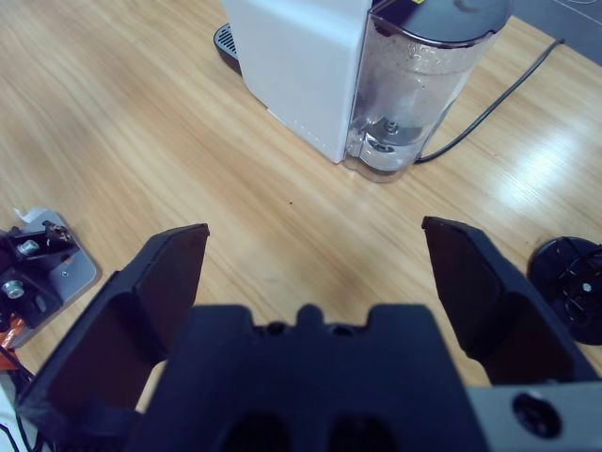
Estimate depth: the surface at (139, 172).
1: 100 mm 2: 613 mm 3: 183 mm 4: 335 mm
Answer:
4
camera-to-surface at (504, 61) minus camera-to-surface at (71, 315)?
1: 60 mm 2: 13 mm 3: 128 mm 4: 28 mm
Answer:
3
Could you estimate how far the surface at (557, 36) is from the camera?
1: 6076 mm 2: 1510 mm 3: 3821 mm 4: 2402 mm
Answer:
2
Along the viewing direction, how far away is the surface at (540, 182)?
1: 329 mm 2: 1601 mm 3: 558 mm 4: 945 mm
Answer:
1
